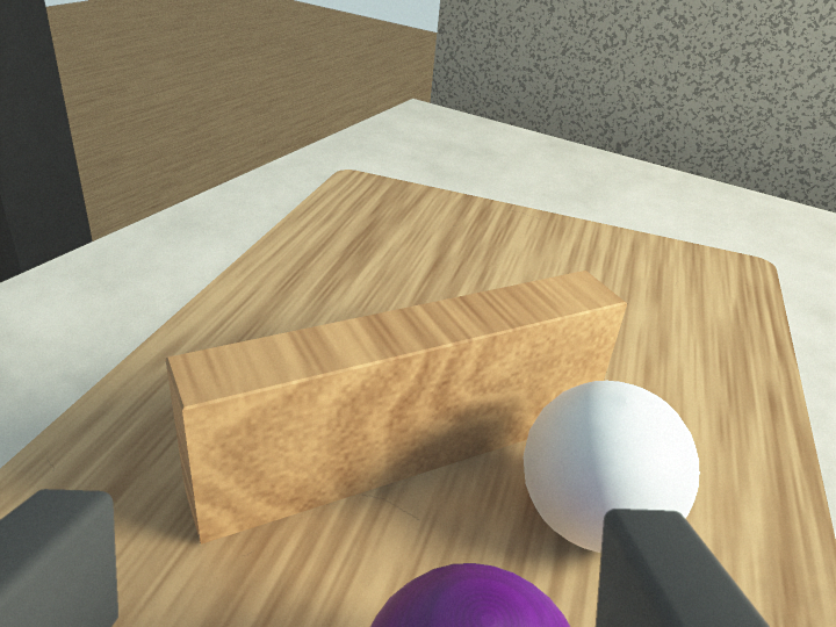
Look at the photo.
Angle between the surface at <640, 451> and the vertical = 54 deg
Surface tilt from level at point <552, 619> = 37 deg
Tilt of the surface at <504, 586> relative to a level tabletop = 24 deg
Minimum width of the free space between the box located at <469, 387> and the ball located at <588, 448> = 0.017 m
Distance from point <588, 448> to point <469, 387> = 0.060 m
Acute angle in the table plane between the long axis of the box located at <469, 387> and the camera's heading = 60 deg
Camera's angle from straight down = 56 deg
